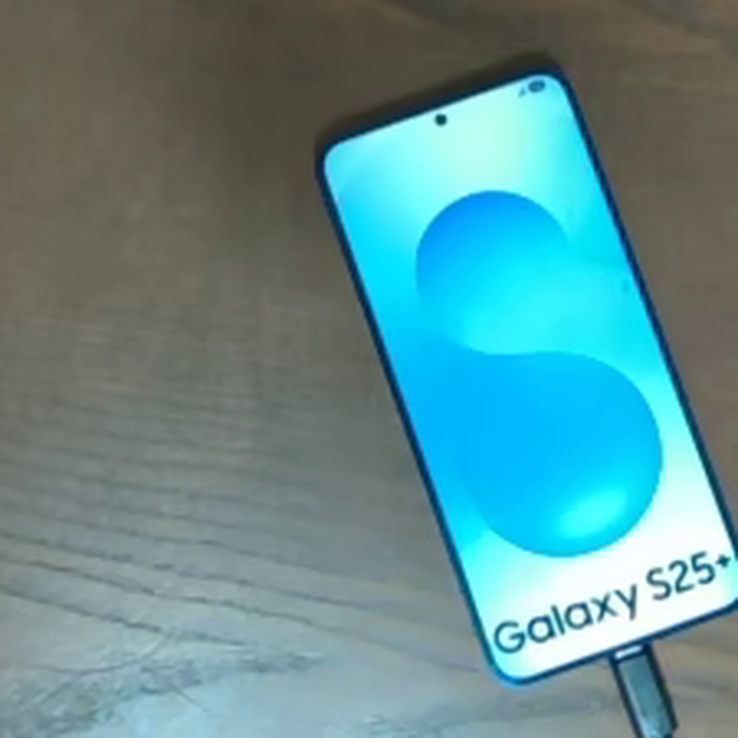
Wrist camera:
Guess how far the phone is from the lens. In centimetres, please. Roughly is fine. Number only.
29

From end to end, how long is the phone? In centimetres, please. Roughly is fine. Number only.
16

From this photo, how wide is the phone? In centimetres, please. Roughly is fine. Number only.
7

